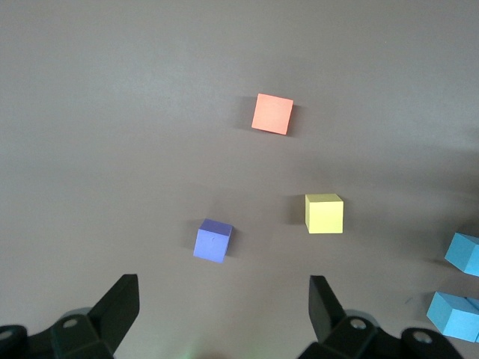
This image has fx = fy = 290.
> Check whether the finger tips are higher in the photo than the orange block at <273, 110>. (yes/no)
No.
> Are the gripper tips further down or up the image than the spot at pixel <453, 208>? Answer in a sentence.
The gripper tips are further down in the image.
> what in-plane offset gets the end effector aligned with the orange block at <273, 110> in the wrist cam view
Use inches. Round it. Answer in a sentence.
It needs 3 inches right and 6 inches up.
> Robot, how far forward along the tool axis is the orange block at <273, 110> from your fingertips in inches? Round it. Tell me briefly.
Something like 14 inches.
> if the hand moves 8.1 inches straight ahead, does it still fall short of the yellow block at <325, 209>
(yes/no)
Yes.
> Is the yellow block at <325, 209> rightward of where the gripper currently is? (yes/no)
Yes.
